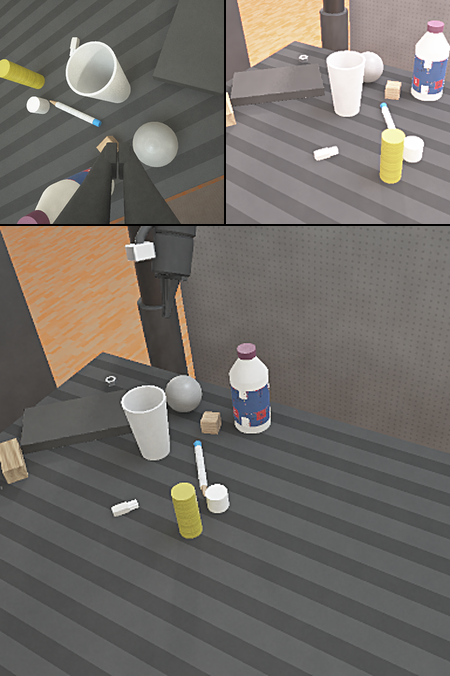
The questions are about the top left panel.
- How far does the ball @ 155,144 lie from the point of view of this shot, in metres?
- about 0.207 metres
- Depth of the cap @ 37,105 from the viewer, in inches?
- about 13.1 inches
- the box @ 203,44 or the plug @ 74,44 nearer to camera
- the box
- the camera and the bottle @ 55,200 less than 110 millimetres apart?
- nope
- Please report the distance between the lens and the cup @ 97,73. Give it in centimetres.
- about 26.8 centimetres
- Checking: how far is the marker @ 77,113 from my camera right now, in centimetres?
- about 31.8 centimetres
